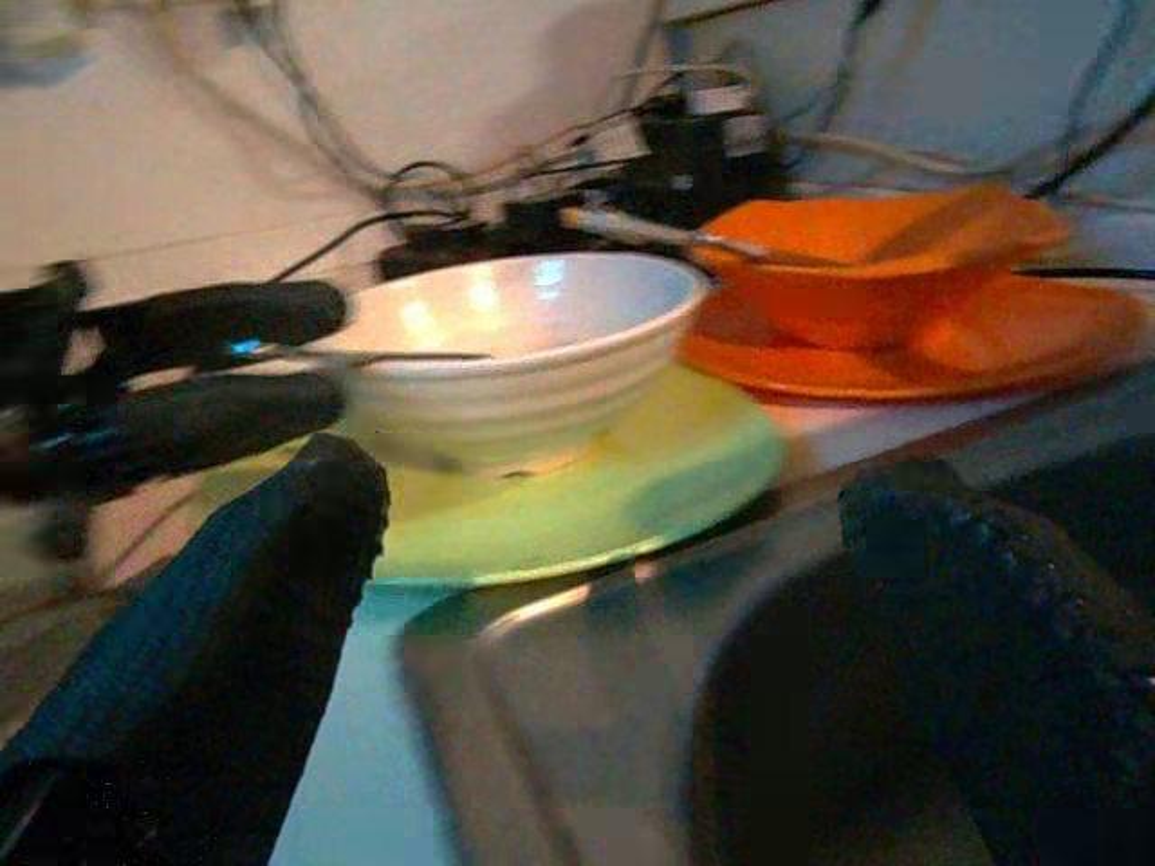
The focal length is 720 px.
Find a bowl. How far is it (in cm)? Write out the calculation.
Location: (587, 374)
Edges: (349, 375), (673, 355)
Size in the image = √((673 − 349)² + (375 − 355)²) = 325 px
Actual size ≈ 11.3 cm
Distance from the camera = focal length × actual size / size in the image = 720 × 11.3 / 325 = 25.0 cm
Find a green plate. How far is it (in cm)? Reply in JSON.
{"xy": [695, 450], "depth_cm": 29.1}
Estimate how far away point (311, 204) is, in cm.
75.2
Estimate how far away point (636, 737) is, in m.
0.180
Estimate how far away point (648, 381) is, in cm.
26.6
